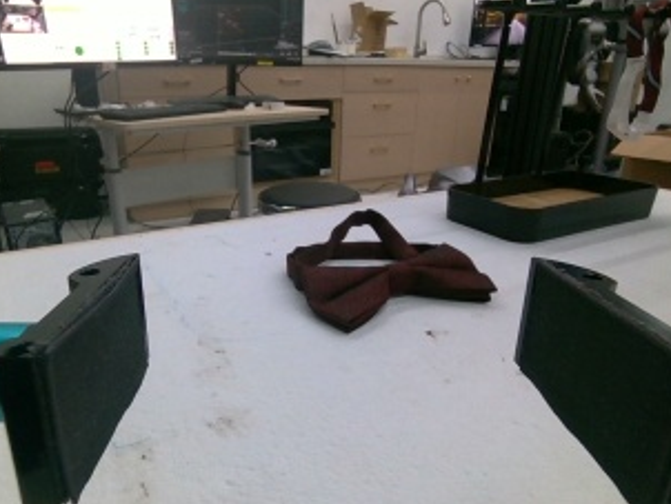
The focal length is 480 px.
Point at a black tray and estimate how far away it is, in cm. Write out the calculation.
Location: (616, 200)
Edges: (447, 216), (653, 197)
Size in the image = √((653 − 447)² + (216 − 197)²) = 207 px
True size ≈ 20.1 cm
Depth = focal length × true size / size in the image = 480 × 20.1 / 207 = 46.6 cm
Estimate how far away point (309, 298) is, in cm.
28.9
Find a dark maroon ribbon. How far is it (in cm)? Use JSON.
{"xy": [432, 271], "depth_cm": 30.2}
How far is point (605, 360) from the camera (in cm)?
7.5
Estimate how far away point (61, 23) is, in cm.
145.7
